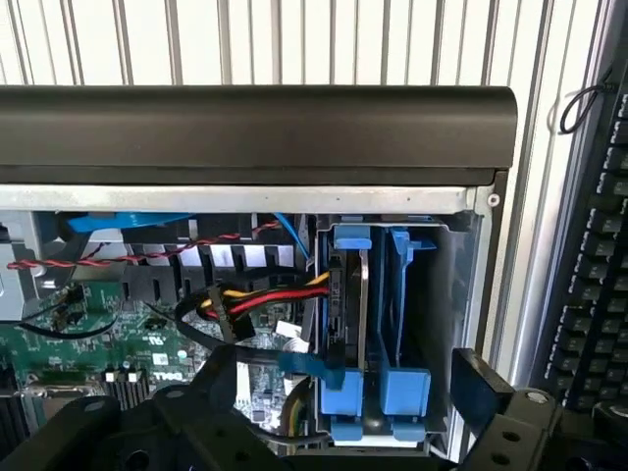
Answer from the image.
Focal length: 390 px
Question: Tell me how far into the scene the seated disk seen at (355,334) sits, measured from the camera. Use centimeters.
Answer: roughly 19.3 centimeters

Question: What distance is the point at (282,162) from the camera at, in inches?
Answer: roughly 5.9 inches

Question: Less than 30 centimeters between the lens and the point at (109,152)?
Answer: yes

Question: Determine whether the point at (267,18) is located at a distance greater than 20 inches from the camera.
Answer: no

